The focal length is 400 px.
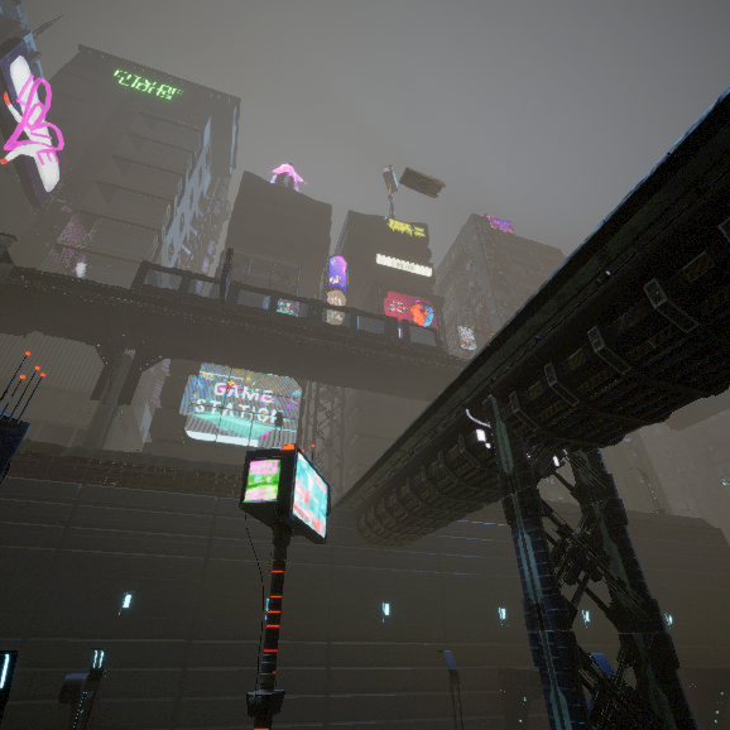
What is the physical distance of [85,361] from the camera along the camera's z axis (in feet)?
120

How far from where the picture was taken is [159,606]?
16783 mm

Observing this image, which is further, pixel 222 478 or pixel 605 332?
pixel 222 478

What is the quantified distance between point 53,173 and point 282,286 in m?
29.3

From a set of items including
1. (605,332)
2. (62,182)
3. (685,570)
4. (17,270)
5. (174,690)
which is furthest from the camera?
(62,182)

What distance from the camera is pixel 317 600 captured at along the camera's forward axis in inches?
744

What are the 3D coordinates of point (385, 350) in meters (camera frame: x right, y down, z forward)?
(1.52, -1.06, 30.17)

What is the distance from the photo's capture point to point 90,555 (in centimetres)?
1681

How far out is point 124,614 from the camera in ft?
53.4

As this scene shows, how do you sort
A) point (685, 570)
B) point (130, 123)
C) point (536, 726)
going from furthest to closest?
point (130, 123), point (685, 570), point (536, 726)

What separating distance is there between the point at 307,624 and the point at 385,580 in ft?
14.2

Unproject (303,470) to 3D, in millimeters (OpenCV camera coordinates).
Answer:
(-1367, 2345, 8872)

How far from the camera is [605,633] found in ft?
74.5

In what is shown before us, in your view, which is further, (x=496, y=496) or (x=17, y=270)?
(x=17, y=270)

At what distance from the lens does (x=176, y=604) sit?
1702 cm

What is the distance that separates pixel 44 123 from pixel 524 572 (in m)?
58.5

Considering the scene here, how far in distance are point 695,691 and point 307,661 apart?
2162cm

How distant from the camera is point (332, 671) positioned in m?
17.4

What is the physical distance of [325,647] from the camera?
17773 millimetres

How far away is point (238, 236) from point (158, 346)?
23914 mm

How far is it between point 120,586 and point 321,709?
9.94m

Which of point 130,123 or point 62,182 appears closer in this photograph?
point 62,182

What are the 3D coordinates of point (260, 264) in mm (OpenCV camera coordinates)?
(-11881, -11373, 45960)
